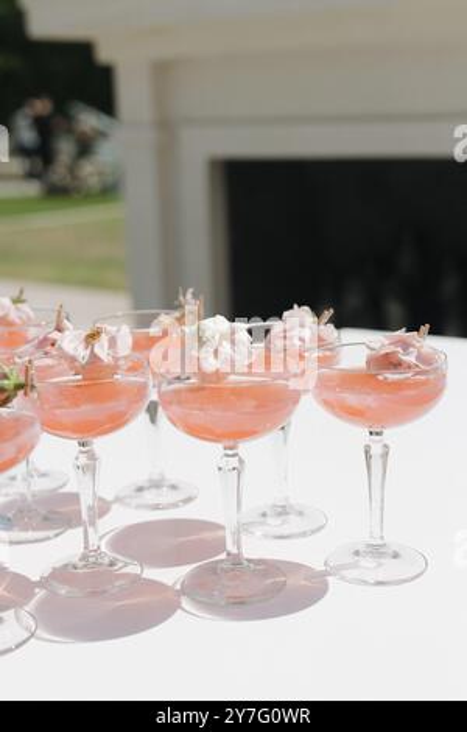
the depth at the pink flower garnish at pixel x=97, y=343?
97.3 centimeters.
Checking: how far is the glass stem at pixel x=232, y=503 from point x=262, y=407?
6.2 centimeters.
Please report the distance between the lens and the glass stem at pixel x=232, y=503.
96.2 centimeters.
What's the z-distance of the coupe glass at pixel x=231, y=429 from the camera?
95.6 centimeters.
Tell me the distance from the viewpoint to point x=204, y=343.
94.8 centimeters.
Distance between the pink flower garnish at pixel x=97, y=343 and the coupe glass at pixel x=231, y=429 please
9.7 centimeters.
